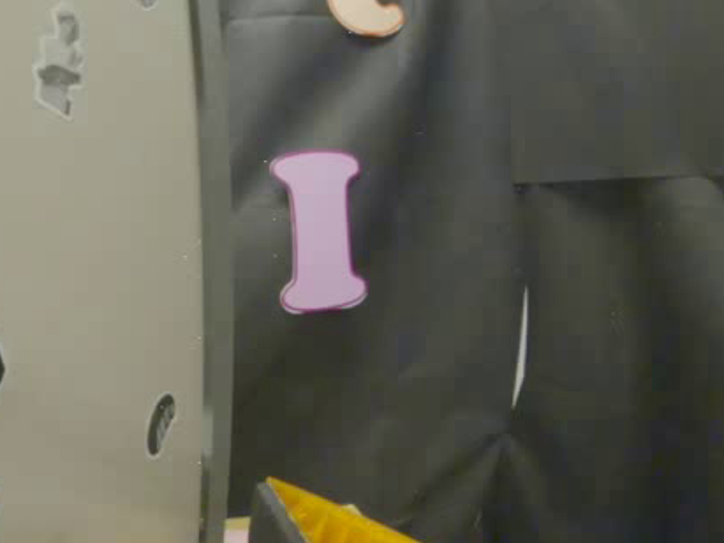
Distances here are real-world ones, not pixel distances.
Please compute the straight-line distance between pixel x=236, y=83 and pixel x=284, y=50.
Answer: about 5in
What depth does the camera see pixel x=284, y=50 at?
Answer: about 38in
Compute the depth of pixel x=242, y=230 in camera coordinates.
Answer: about 38in
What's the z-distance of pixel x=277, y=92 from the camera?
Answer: about 38in
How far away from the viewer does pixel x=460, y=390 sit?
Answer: about 45in
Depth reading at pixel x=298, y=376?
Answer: about 41in
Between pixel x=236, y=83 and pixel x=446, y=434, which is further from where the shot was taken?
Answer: pixel x=446, y=434
